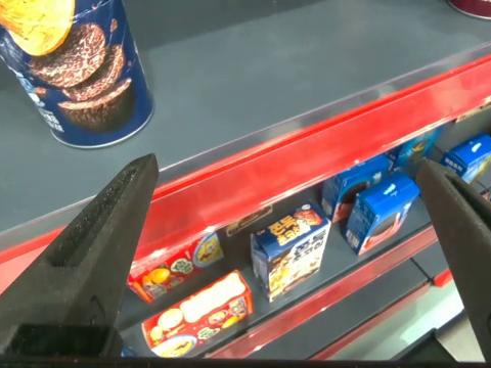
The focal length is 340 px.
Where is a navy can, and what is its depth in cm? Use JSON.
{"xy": [61, 40], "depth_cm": 15.5}
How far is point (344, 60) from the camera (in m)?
0.27
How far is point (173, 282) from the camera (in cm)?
56.2
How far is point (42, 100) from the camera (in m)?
0.18
